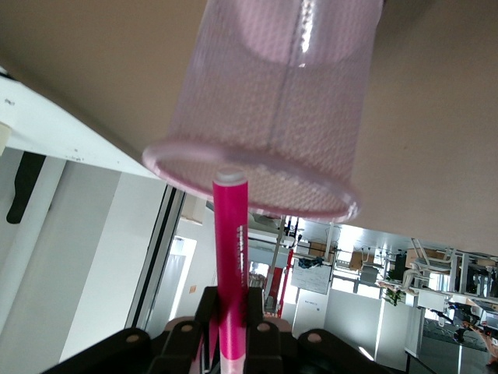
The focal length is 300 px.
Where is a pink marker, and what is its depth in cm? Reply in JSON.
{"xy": [230, 183], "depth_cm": 11.8}
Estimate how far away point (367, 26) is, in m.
0.13
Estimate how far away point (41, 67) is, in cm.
28.3
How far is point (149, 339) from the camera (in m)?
0.11
